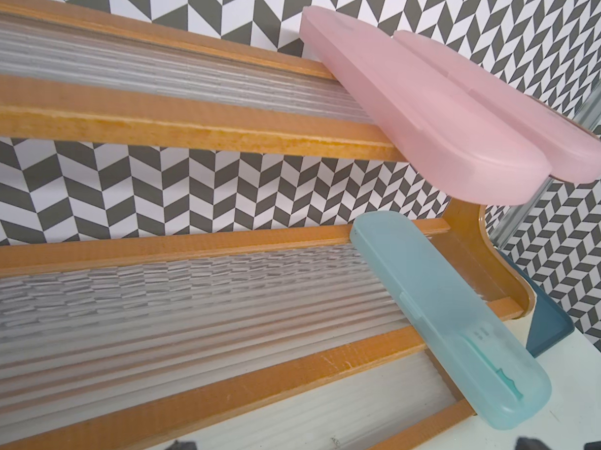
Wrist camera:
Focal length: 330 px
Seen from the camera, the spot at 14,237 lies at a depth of 13 inches.
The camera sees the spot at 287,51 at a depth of 12 inches.
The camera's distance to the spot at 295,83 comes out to 7 inches.
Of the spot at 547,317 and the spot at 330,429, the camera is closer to the spot at 330,429.
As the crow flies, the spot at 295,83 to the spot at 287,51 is 6 inches.
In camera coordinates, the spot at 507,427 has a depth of 8 inches.
